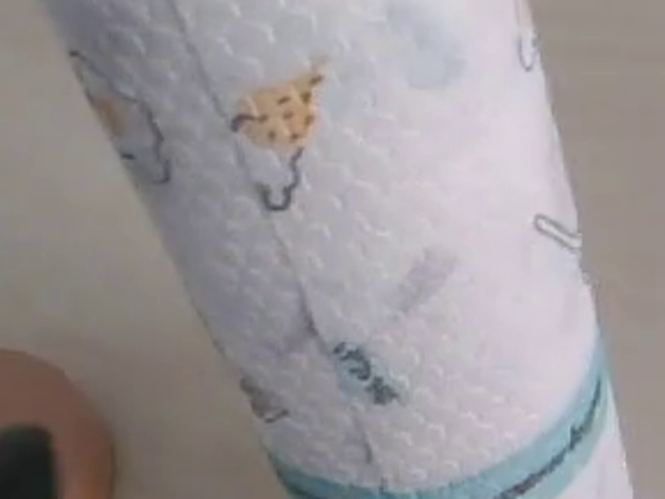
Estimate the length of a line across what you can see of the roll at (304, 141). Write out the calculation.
Actual size: about 7.3 cm
Endpoints: (155, 218), (531, 27)
Apparent size = sqrt((531 - 155)^2 + (218 - 27)^2) = 422 px
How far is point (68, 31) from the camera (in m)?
0.173
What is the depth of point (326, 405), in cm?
21.5
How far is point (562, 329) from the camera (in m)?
0.228
